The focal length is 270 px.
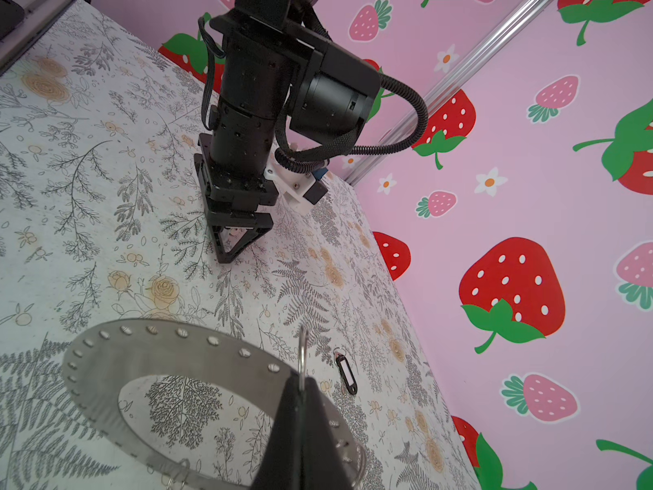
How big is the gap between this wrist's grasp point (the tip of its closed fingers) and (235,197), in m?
0.191

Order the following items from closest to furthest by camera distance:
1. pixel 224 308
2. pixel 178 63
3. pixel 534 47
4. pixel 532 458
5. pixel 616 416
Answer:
pixel 224 308 < pixel 616 416 < pixel 532 458 < pixel 178 63 < pixel 534 47

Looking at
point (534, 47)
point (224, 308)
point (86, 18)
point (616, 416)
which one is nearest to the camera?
point (224, 308)

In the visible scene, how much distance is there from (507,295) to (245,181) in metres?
0.549

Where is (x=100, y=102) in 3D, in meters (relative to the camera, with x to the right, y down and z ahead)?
(-0.287, -0.169, 0.318)

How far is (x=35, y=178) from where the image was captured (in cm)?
22.0

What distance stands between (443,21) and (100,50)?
0.700 m

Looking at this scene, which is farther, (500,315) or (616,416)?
(500,315)

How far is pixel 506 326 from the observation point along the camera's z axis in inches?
21.90

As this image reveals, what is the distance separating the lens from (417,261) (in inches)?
27.90

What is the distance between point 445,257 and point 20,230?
0.701m

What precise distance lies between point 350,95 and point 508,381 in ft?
1.818

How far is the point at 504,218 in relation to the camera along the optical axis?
61.2 cm

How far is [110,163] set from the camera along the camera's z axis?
0.284 meters

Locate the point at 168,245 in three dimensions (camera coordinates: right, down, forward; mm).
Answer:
(-173, 0, 284)

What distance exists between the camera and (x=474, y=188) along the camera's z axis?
0.667 meters

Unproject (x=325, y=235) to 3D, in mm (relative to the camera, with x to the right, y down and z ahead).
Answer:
(-5, -19, 565)

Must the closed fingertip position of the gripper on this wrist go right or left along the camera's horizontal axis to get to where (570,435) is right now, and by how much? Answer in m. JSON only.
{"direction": "right", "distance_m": 0.383}

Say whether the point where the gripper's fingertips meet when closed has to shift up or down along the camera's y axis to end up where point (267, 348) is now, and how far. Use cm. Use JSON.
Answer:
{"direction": "down", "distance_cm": 6.2}

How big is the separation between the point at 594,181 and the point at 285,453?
69.1 cm

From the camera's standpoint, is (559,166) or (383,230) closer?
(559,166)

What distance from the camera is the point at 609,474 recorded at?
1.420 feet

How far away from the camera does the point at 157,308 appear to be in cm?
24.2

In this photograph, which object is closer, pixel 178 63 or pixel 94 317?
pixel 94 317

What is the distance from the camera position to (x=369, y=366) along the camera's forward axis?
17.05 inches

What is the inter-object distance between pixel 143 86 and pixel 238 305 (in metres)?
0.358

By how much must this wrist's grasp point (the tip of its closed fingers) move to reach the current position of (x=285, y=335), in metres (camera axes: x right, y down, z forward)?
(-0.043, 0.057, 0.246)
